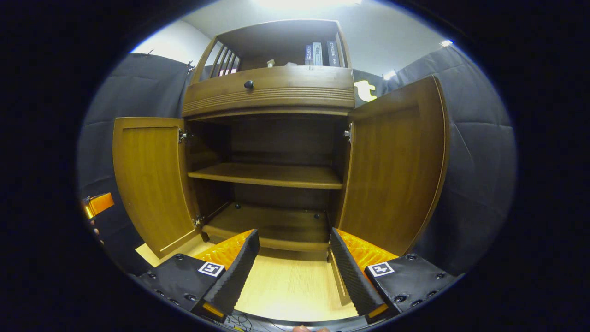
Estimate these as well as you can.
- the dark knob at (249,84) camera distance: 0.32 m
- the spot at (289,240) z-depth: 0.50 m
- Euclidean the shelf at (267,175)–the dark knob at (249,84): 0.31 m
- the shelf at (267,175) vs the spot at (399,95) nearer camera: the spot at (399,95)
